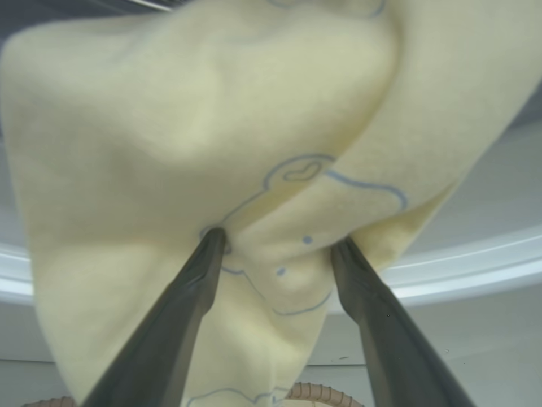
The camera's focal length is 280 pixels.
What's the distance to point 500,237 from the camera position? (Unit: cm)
That's 11.9 centimetres.

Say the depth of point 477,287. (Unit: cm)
12.5 centimetres or so.

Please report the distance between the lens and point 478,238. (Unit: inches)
About 4.8 inches from the camera.

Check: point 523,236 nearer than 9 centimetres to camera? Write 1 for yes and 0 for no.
0

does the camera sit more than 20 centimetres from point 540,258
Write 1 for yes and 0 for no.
0

